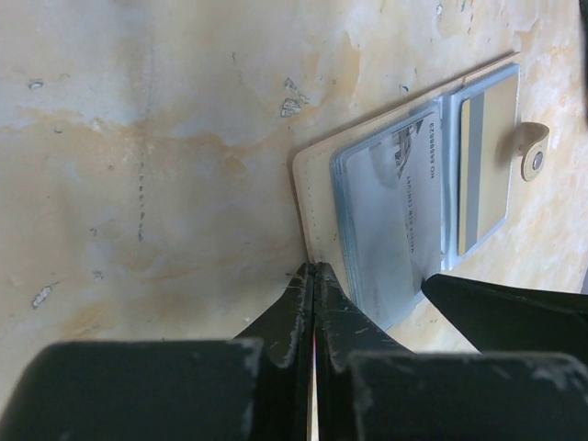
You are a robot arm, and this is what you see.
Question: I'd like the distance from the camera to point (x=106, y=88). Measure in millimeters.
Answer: 94

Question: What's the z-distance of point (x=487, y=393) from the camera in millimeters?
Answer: 31

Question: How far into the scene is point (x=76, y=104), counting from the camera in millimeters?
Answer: 92

